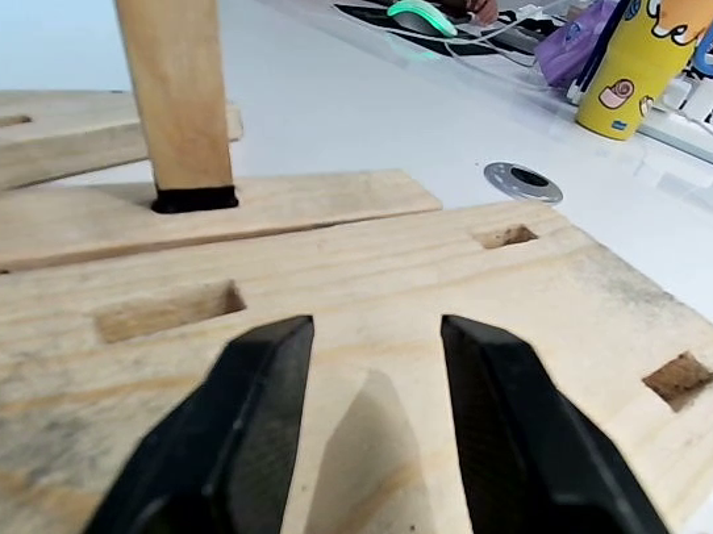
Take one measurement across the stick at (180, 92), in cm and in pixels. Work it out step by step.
Physical span ≈ 2.7 cm
Opposite edges: (134, 97), (224, 88)
Span in pixels = √((224 − 134)² + (97 − 88)²) = 90 px
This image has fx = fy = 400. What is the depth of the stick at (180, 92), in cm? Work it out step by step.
Depth = focal length × physical span / span in pixels = 400 × 2.7 / 90 = 12.0 cm
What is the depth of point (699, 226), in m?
0.322
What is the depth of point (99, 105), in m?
0.188
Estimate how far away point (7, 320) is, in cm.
9.5
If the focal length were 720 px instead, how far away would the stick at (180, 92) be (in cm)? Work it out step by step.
Depth = focal length × physical span / span in pixels = 720 × 2.7 / 90 = 21.6 cm
